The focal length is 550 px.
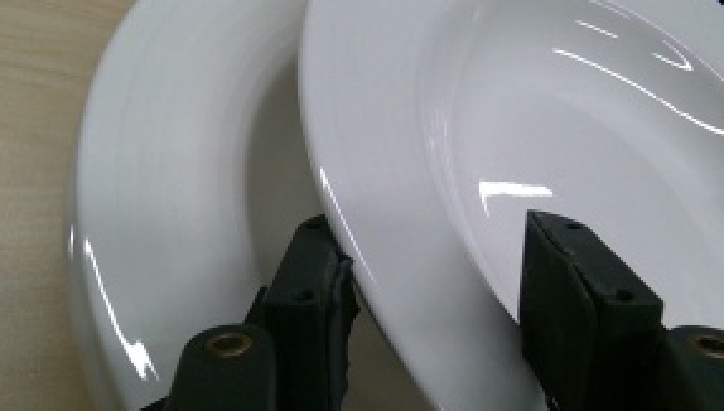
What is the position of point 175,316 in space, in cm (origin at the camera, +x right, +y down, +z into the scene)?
(-2.9, 1.7, 8.5)

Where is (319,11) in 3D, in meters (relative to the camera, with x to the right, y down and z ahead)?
(-0.008, -0.039, 0.112)

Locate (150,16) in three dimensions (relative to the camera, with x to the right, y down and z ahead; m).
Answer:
(-0.044, -0.039, 0.118)

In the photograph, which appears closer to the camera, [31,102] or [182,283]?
[182,283]

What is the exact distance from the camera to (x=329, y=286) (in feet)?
0.259

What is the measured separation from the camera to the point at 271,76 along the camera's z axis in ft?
0.396

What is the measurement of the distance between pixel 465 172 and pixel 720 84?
106 millimetres

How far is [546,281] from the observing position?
84 mm

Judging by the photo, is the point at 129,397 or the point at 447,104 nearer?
the point at 129,397

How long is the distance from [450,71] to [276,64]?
0.201 feet

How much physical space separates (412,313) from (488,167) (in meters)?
0.092

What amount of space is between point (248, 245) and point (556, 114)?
0.129 m

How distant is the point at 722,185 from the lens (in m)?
0.189

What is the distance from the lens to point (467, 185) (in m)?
0.163

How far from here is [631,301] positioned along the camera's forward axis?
0.069m

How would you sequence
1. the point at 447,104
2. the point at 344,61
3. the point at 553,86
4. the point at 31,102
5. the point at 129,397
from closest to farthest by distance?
the point at 129,397, the point at 344,61, the point at 31,102, the point at 447,104, the point at 553,86

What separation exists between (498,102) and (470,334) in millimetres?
110

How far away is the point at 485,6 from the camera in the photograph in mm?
165

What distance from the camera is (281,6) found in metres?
0.132

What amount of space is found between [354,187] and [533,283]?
0.034 metres

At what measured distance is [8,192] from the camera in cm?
12.8

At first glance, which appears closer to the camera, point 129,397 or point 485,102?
point 129,397

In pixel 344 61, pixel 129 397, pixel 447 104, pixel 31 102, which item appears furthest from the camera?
pixel 447 104
